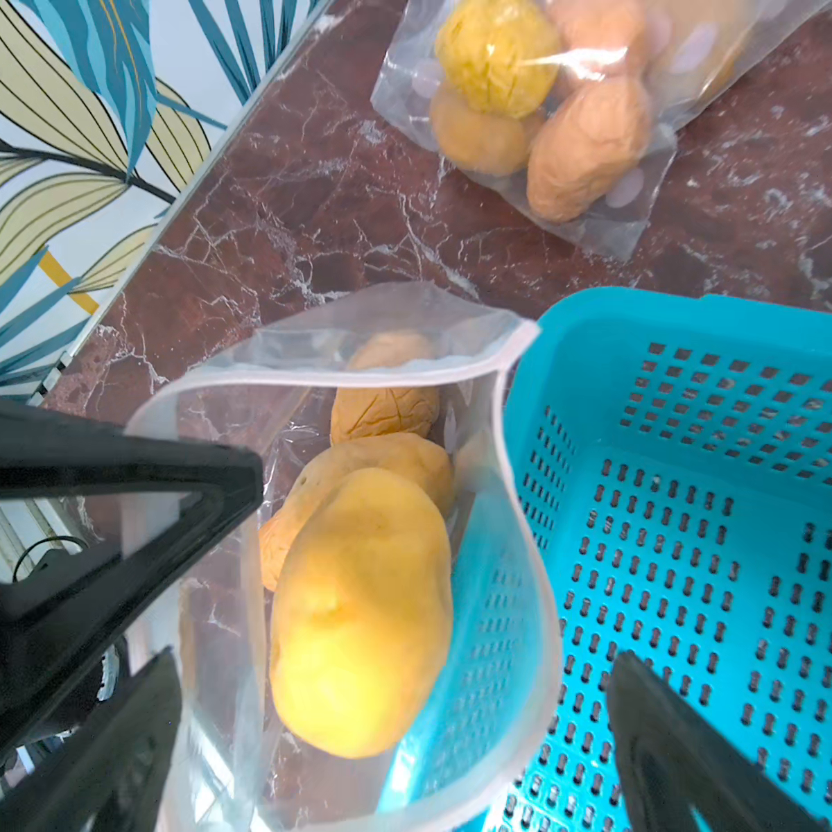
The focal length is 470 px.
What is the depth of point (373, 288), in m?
0.361
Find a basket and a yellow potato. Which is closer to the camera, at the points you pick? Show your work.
Basket: at (792, 480), depth ≈ 24.2 cm
Yellow potato: at (362, 608), depth ≈ 15.1 cm
Comparison: 15.1 < 24.2
Closer: yellow potato
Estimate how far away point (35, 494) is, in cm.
8.6
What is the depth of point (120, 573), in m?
0.109
